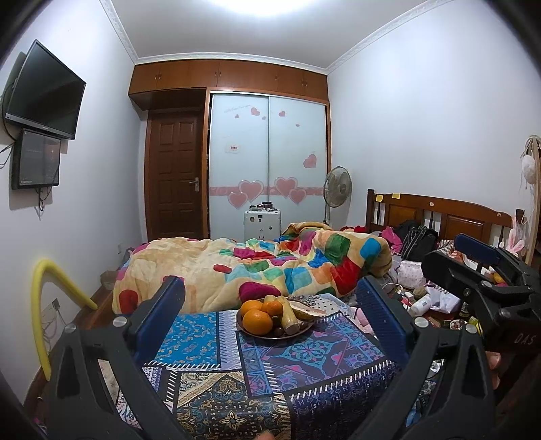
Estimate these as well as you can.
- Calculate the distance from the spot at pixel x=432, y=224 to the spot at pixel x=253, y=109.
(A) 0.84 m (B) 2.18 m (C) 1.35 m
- (B) 2.18 m
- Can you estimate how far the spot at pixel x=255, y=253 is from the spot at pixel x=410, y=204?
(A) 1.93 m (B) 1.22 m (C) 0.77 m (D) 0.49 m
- (B) 1.22 m
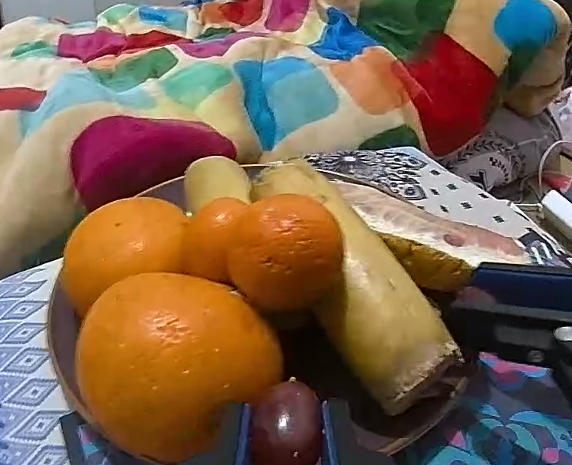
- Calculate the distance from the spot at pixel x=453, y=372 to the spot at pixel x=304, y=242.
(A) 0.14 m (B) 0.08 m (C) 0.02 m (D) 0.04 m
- (B) 0.08 m
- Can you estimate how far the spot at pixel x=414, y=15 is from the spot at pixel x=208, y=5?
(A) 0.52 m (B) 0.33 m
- (A) 0.52 m
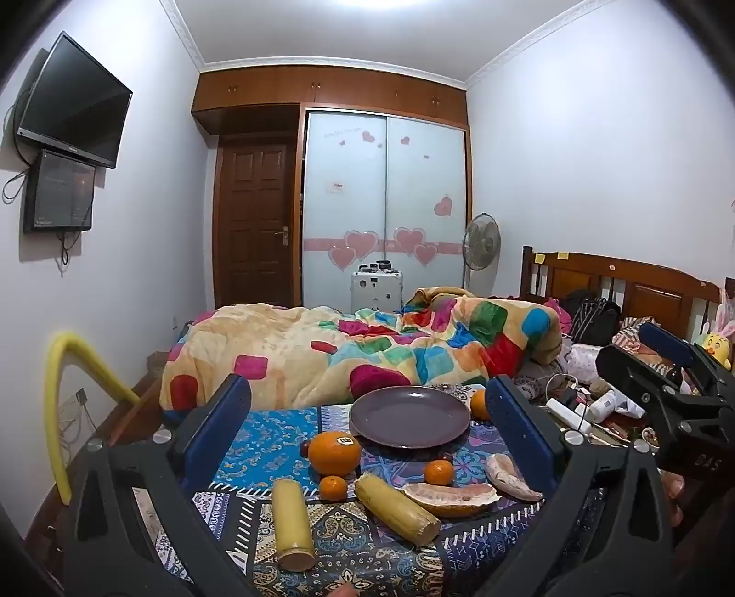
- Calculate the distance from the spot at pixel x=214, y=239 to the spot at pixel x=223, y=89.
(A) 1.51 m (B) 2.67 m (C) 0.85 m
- (A) 1.51 m
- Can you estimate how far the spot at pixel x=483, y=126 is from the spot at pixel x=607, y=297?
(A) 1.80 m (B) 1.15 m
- (A) 1.80 m
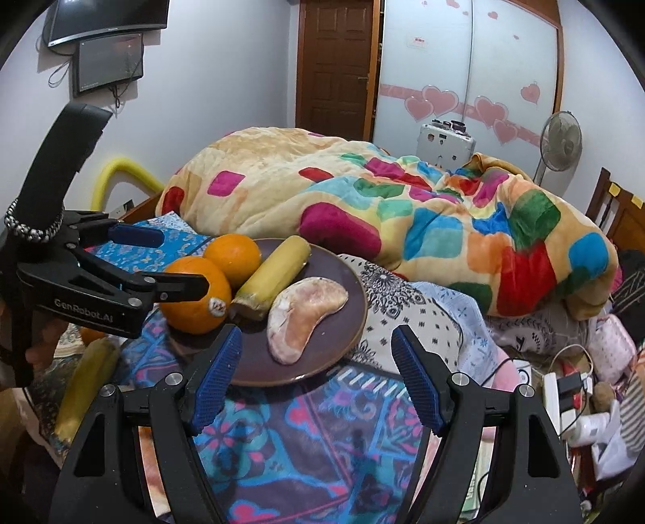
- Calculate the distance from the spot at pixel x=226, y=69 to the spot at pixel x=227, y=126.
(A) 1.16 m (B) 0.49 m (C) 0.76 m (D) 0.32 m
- (B) 0.49 m
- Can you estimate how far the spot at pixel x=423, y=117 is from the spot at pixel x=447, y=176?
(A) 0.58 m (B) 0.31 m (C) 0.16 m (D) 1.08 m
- (D) 1.08 m
